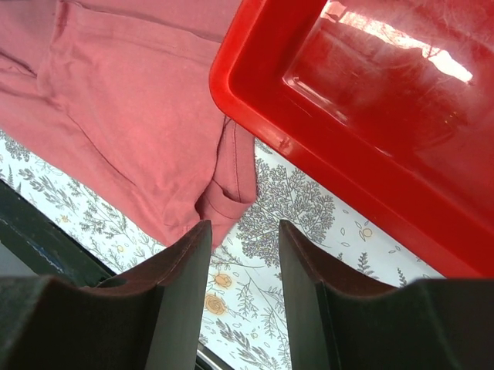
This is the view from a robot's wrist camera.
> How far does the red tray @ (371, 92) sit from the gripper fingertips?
About 0.136 meters
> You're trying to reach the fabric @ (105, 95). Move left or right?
Left
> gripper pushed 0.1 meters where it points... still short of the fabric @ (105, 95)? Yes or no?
Yes
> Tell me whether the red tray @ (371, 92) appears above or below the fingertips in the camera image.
Above
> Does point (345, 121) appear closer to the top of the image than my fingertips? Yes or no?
Yes
